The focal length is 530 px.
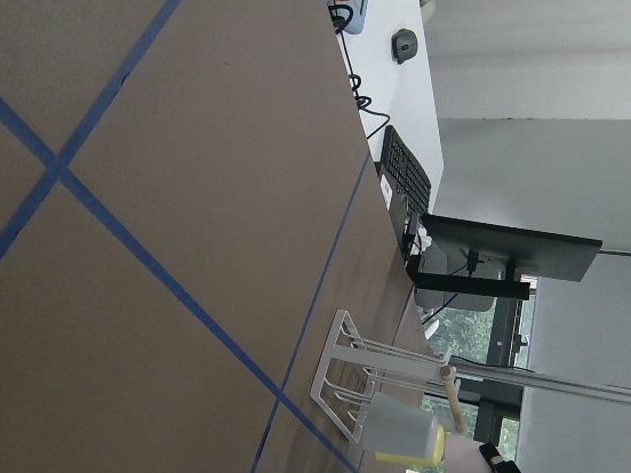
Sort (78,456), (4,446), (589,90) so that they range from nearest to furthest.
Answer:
(4,446), (78,456), (589,90)

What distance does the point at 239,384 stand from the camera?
536 millimetres

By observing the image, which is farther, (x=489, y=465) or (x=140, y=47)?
(x=489, y=465)

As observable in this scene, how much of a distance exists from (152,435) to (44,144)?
0.242 m

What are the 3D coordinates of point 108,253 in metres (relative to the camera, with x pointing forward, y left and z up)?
(0.363, 0.142, -0.011)

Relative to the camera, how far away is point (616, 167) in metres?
2.329

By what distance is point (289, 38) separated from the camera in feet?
1.845

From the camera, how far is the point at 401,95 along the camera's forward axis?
129.9cm

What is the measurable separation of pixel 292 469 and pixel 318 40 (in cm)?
52.8

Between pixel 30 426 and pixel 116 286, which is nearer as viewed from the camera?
pixel 30 426

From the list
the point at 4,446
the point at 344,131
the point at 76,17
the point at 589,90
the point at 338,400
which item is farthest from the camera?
the point at 589,90

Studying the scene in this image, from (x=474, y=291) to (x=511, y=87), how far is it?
1.463m

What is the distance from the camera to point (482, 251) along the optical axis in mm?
1160

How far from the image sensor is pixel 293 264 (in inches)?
24.44

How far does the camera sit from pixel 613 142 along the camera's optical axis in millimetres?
2225

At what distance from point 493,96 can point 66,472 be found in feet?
7.743

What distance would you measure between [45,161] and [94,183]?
38 millimetres

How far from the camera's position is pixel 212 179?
1.518 feet

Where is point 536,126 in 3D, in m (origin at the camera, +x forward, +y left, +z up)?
(2.279, -0.941, 0.469)

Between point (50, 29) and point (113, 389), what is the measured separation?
0.239 m

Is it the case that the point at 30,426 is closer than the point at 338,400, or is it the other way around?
the point at 30,426

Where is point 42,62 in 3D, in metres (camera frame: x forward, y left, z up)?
(0.306, 0.156, 0.100)

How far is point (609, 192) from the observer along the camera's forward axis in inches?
97.01
